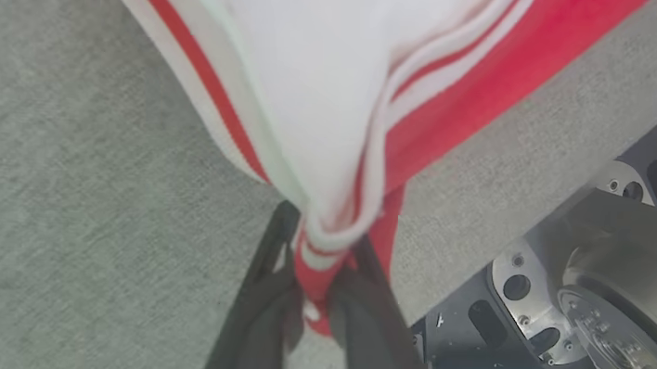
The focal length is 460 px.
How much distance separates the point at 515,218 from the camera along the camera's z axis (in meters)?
0.185

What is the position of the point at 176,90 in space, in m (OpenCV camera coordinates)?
(-0.040, -0.025, 0.122)

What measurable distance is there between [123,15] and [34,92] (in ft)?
0.098

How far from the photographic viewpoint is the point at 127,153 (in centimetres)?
12.5

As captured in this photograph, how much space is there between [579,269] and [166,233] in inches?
14.28

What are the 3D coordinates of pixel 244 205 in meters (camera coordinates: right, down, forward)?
(-0.025, 0.006, 0.137)

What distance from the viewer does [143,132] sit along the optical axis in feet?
0.407

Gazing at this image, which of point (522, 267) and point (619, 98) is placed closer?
point (619, 98)

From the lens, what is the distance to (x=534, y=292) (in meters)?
0.450

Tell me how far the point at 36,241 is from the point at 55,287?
0.59 inches

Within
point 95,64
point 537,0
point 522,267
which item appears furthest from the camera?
point 522,267

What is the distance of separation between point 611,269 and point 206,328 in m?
0.337

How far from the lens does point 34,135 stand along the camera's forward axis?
0.387 ft

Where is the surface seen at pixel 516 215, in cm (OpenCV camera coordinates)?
(7.7, 1.2, 18.4)

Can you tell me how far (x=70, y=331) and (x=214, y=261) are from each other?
0.154 ft

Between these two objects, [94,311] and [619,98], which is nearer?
[94,311]

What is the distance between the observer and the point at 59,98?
117mm

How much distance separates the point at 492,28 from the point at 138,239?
0.393ft

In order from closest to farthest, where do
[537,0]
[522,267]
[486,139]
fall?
[537,0]
[486,139]
[522,267]

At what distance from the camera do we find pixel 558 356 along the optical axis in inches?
18.74

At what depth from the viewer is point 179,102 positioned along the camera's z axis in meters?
0.123

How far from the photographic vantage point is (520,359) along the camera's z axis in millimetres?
465
